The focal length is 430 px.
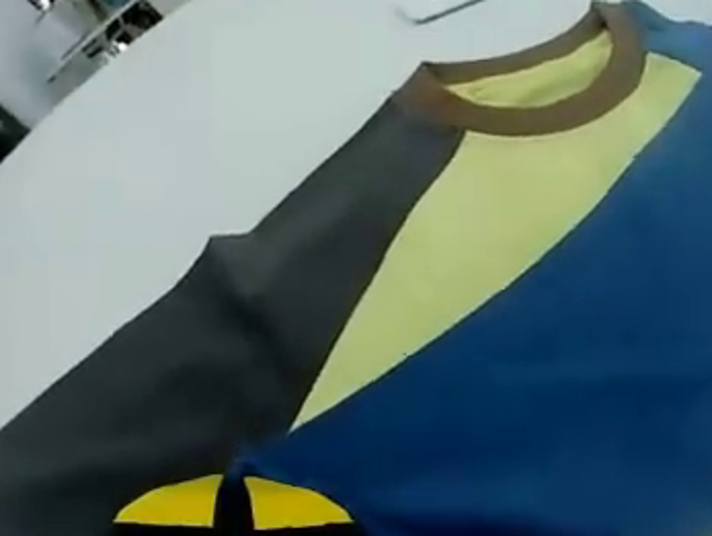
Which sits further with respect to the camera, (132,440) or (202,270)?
(202,270)

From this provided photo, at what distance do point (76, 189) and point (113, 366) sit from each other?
0.271m

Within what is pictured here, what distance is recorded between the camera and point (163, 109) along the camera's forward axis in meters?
0.373

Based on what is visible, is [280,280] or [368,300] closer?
[368,300]

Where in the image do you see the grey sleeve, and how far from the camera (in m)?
(181, 372), 0.173 m

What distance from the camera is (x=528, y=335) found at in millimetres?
126

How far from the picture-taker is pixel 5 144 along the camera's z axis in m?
1.777

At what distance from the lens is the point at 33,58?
6.490 feet

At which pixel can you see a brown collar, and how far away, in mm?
(530, 95), 179 mm

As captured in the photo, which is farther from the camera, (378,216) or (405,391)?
(378,216)

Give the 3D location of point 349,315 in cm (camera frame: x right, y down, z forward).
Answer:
(-0.2, 1.7, 15.6)

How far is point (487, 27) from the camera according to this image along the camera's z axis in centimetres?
22.9

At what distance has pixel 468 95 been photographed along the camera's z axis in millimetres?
194

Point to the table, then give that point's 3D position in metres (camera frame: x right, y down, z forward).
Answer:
[263, 105], at (-0.059, -0.113, 0.281)

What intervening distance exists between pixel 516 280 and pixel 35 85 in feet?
9.478

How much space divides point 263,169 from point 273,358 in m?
0.121

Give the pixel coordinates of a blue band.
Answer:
(612,270)

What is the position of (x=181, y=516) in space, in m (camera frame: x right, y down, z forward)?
(-0.034, 0.053, 0.075)

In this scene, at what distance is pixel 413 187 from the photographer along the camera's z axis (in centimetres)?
17.8

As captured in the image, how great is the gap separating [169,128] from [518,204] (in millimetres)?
301

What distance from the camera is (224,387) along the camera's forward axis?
0.523 feet
